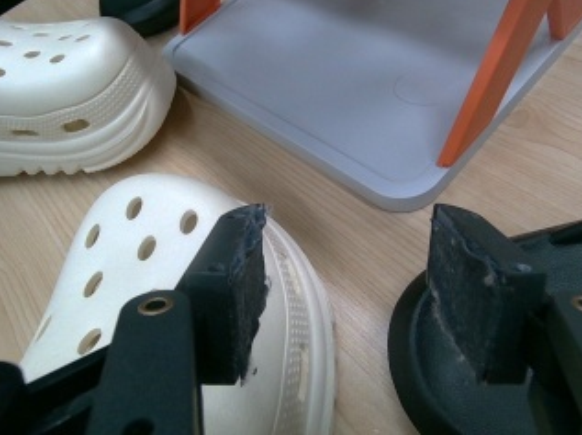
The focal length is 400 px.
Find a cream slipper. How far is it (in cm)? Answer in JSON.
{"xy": [48, 92], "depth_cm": 22.7}
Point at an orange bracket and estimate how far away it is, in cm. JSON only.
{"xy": [498, 68], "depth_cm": 18.2}
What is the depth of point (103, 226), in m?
0.154
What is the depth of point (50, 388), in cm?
6.1
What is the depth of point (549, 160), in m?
0.198
